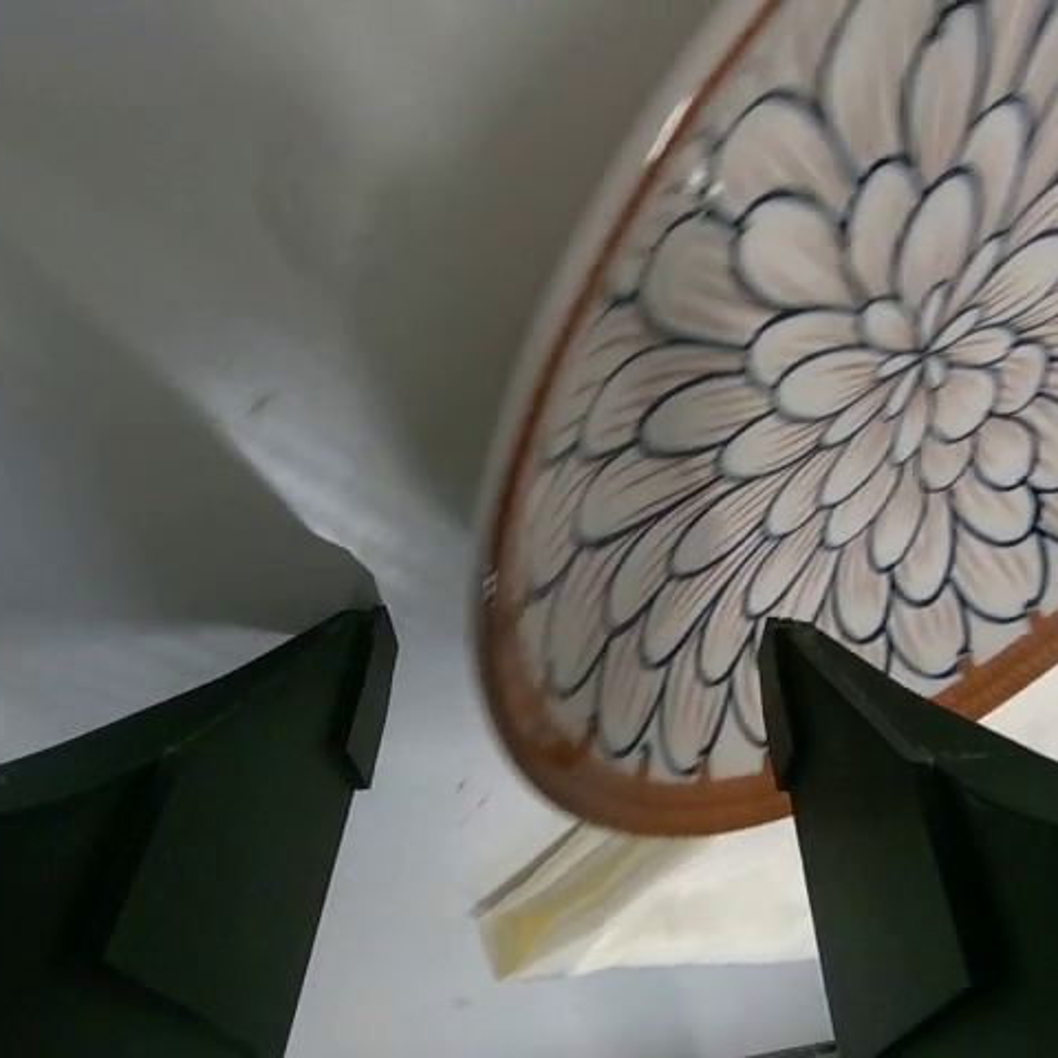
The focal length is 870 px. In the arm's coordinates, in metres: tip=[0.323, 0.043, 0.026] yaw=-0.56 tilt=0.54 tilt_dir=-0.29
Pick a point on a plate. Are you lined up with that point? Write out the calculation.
Plate: at (915, 351)
Spot straight below the gripper: (545, 600)
Offset right in the image ~ 0.087 m
Offset up in the image ~ 0.024 m
Image right, in the arm's axes = (cos(yaw), sin(yaw)) = (cos(-0.56), sin(-0.56)) = (0.847, -0.531)
Image up, in the arm's axes = (-sin(yaw), cos(yaw)) = (0.531, 0.847)
Move = offset right * image right + offset up * image up = 0.087 * (0.847, -0.531) + 0.024 * (0.531, 0.847) = (0.086, -0.026) m
Target = tip + move = (0.323, 0.043) + (0.086, -0.026) = (0.409, 0.017) m
Length of the move = sqrt(0.086**2 + (-0.026)**2) = 0.090 m
Lined up (within 0.02 m)? 0.090 >= 0.02, so no
